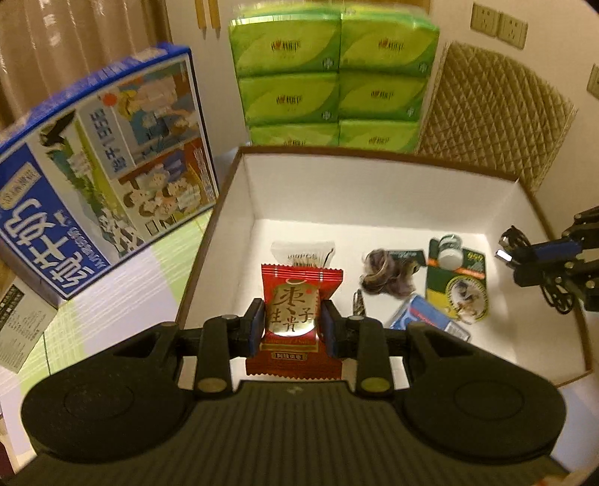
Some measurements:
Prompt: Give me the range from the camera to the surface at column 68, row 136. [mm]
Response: 189 mm

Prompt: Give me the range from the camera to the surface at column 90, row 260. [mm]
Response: 288 mm

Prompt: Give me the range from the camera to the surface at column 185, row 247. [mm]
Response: 350 mm

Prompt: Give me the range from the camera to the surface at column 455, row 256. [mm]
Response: 293 mm

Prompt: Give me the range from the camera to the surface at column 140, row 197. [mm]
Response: 296 mm

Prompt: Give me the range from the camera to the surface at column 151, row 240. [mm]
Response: 347 mm

